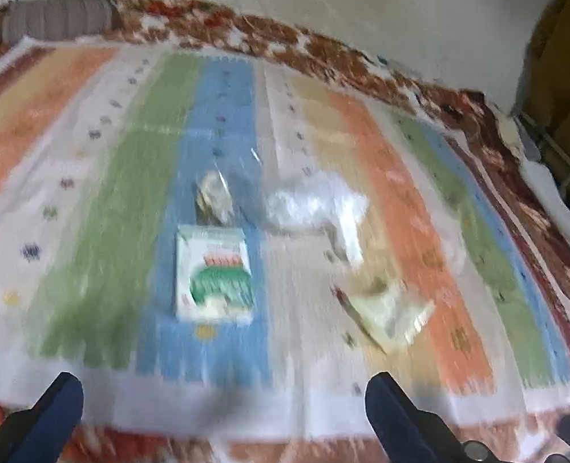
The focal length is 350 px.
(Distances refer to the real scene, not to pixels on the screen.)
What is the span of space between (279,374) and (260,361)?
21mm

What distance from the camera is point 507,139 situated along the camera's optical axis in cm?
112.6

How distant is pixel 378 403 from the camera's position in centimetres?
10.3

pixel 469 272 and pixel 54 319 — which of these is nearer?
pixel 54 319

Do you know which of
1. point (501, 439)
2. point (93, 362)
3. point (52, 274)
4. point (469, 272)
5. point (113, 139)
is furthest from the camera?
point (469, 272)

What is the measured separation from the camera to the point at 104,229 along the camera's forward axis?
34.7 centimetres

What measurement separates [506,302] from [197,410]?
53.3 cm

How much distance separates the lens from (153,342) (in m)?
0.28

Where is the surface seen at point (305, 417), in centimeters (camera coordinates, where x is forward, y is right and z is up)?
(27.5, 2.3, -16.0)

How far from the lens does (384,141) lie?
30.41 inches

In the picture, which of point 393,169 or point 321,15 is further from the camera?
point 321,15

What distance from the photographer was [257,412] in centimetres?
26.7

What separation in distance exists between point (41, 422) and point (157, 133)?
510 mm

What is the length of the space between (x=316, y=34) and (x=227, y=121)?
2.453ft

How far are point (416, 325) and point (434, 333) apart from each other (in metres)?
0.09

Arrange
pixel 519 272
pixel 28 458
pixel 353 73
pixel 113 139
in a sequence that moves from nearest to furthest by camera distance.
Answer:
pixel 28 458 → pixel 113 139 → pixel 519 272 → pixel 353 73

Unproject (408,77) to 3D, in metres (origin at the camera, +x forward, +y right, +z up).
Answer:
(1.135, 0.461, 0.560)

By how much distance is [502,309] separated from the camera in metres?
0.50

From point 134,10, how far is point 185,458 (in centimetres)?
122.9

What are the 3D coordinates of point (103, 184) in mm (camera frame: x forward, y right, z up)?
(394, -223, 65)

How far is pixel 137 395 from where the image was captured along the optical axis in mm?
240

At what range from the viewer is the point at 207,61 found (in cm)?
79.8
